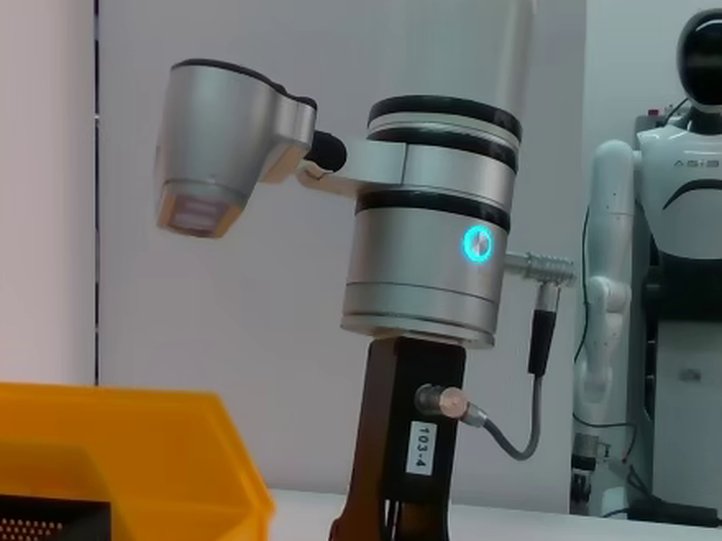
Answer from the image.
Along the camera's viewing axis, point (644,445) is 93in out.
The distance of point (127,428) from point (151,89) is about 15in.
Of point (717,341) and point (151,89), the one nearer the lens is point (151,89).
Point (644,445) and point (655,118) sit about 31in from each other.
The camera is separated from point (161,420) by 21in.
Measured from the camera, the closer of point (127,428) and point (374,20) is point (127,428).
